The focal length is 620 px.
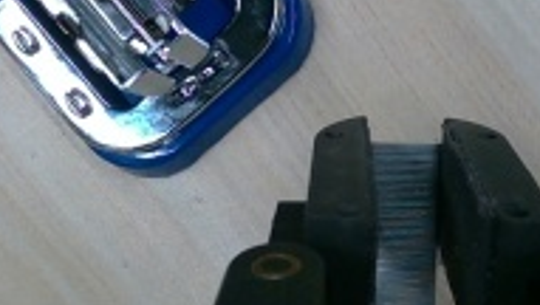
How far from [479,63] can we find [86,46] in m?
0.085

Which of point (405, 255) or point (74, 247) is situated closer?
point (405, 255)

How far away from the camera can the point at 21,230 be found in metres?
0.152

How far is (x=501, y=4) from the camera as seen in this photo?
0.132m

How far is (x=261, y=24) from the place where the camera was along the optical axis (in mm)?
127

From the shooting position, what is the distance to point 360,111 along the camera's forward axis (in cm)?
13.8

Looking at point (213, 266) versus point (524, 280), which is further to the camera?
point (213, 266)

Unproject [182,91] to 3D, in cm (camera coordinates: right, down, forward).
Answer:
(-1.8, -1.3, 13.0)

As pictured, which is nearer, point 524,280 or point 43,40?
point 524,280

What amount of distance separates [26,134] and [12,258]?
1.14 inches

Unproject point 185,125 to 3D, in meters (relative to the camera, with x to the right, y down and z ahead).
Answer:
(-0.017, -0.006, 0.132)

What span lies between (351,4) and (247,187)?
48 millimetres

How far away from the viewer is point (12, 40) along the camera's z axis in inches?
5.43

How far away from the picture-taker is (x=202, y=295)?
0.472 feet

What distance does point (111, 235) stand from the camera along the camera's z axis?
148mm

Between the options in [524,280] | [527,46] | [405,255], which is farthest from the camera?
[527,46]

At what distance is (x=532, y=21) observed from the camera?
0.131 m

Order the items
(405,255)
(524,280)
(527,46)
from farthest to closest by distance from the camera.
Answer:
(527,46) → (405,255) → (524,280)

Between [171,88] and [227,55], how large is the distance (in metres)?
0.014

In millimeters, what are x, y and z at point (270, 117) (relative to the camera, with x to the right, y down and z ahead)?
(0, -8, 141)

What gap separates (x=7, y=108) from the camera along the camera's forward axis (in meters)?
0.153

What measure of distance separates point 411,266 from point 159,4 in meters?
0.074
